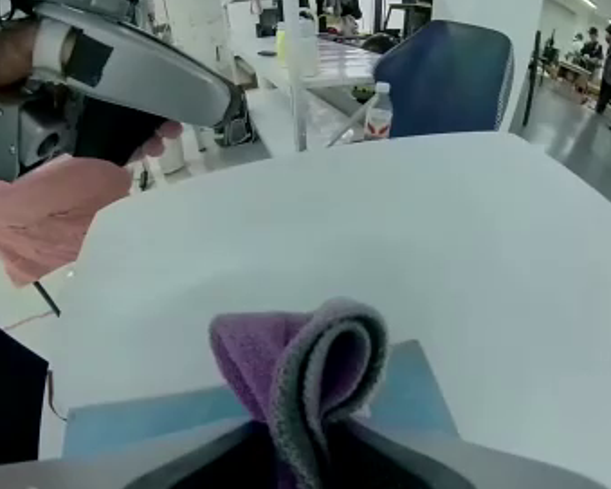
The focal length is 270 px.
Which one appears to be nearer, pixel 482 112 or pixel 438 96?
pixel 482 112

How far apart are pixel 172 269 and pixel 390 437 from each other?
0.19m

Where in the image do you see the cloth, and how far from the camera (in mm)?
[303,370], 87 mm

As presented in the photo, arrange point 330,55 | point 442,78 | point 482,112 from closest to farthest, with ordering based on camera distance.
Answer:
point 482,112
point 442,78
point 330,55

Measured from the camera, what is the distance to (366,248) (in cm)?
20.6

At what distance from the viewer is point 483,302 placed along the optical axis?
0.16 meters

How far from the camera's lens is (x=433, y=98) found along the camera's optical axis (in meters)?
0.66

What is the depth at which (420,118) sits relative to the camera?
0.70 metres

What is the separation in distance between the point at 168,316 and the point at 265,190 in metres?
0.15

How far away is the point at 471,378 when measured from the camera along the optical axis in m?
0.13

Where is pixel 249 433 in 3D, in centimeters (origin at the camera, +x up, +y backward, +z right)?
(-6.4, -7.8, -1.9)

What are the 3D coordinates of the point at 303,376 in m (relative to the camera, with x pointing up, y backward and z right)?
(-0.045, -0.086, -0.001)

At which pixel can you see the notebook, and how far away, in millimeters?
[134, 417], 117 millimeters

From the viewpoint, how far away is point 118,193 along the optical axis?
2.666 ft

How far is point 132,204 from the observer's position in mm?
274

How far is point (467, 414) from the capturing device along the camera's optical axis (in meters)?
0.11

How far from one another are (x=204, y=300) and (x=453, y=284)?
0.17 meters

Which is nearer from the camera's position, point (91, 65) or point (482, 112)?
point (91, 65)

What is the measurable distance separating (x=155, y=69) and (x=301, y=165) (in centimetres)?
21.2
